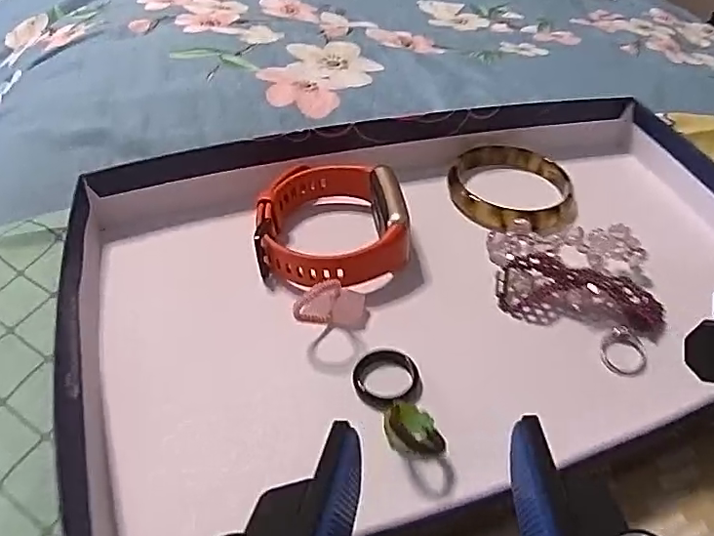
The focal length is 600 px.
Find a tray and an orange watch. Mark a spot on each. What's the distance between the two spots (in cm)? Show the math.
Tray: pixel (191, 392), depth ≈ 19.2 cm
Orange watch: pixel (376, 185), depth ≈ 24.8 cm
Offset across the image ≈ 9.8 cm
Depth offset = 24.8 − 19.2 = 5.6 cm
Distance = √(offset across the image² + depth offset²) = √(9.8² + 5.6²) = 11.3 cm
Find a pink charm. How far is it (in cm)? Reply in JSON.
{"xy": [332, 304], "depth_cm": 21.8}
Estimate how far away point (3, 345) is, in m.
0.20
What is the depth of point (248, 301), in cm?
22.5
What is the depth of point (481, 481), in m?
0.18
